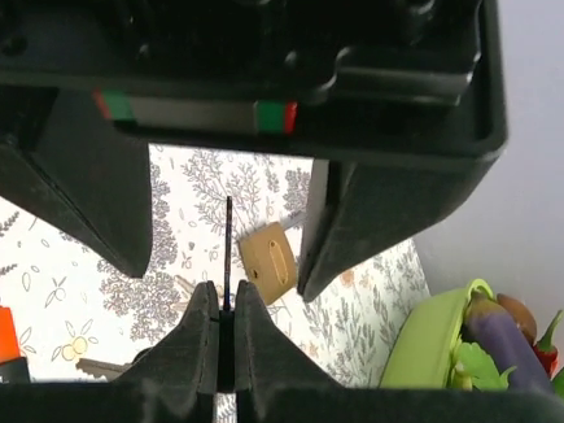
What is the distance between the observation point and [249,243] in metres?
0.392

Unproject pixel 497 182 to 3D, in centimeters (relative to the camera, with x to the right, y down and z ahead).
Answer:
(25.0, -3.4, 61.9)

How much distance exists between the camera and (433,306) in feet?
1.958

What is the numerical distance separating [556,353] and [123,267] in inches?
23.76

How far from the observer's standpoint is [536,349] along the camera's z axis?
60.6 centimetres

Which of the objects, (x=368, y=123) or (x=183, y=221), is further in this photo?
(x=183, y=221)

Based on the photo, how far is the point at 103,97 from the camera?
0.241ft

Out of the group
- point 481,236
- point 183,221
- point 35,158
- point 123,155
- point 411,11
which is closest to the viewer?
point 411,11

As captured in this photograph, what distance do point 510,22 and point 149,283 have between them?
46.1 centimetres

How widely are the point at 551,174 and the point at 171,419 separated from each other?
2.061 ft

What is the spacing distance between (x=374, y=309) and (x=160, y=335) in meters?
0.301

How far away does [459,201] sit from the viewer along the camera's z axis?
0.285ft

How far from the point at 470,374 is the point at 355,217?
15.75 inches

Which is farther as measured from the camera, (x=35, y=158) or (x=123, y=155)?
(x=123, y=155)

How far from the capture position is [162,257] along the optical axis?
336 millimetres

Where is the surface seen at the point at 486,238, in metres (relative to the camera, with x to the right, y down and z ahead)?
(0.251, 0.033, 0.651)

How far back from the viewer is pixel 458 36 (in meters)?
0.071

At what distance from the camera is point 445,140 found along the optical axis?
0.076m

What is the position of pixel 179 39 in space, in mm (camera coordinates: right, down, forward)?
(-14, -24, 69)

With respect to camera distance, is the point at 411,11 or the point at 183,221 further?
the point at 183,221

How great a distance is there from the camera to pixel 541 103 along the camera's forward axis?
0.566 m

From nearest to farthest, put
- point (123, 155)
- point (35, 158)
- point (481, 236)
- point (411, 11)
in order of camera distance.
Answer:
point (411, 11) → point (35, 158) → point (123, 155) → point (481, 236)

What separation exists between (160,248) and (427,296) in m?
0.454
